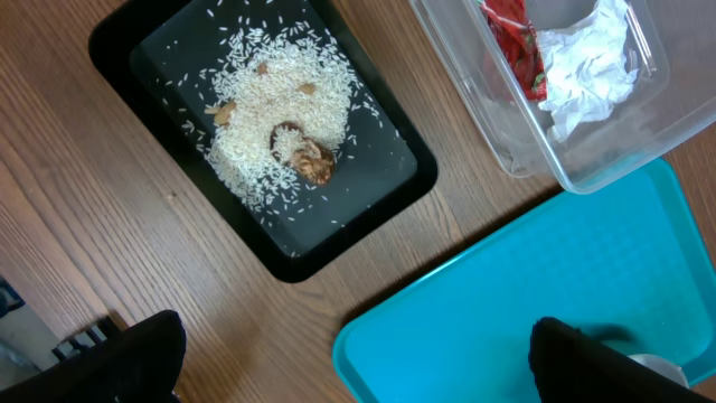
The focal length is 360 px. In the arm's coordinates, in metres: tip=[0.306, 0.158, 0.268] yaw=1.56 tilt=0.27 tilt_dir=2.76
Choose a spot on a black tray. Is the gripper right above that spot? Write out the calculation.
Black tray: at (154, 43)
Where the gripper would land: (331, 181)
Gap right in the picture ≈ -0.156 m
Gap up in the picture ≈ 0.125 m
Picture right, in the arm's axes = (cos(yaw), sin(yaw)) = (cos(1.56), sin(1.56)) = (0.011, 1.000)
Picture up, in the arm's axes = (-sin(yaw), cos(yaw)) = (-1.000, 0.011)
Move = gap right * picture right + gap up * picture up = -0.156 * (0.011, 1.000) + 0.125 * (-1.000, 0.011) = (-0.127, -0.155) m
Goal = tip + move = (0.306, 0.158) + (-0.127, -0.155) = (0.179, 0.003) m
Distance to move = sqrt((-0.127)^2 + (-0.155)^2) = 0.200 m
Lined up (within 0.02 m)? 0.200 >= 0.02, so no
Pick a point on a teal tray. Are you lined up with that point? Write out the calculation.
Teal tray: at (597, 262)
Where the gripper would land: (331, 181)
Gap right in the picture ≈ 0.298 m
Gap up in the picture ≈ -0.093 m
Picture right, in the arm's axes = (cos(yaw), sin(yaw)) = (cos(1.56), sin(1.56)) = (0.011, 1.000)
Picture up, in the arm's axes = (-sin(yaw), cos(yaw)) = (-1.000, 0.011)
Move = gap right * picture right + gap up * picture up = 0.298 * (0.011, 1.000) + (-0.093) * (-1.000, 0.011) = (0.096, 0.297) m
Goal = tip + move = (0.306, 0.158) + (0.096, 0.297) = (0.402, 0.455) m
Distance to move = sqrt(0.096^2 + 0.297^2) = 0.312 m
Lined up (within 0.02 m)? 0.312 >= 0.02, so no
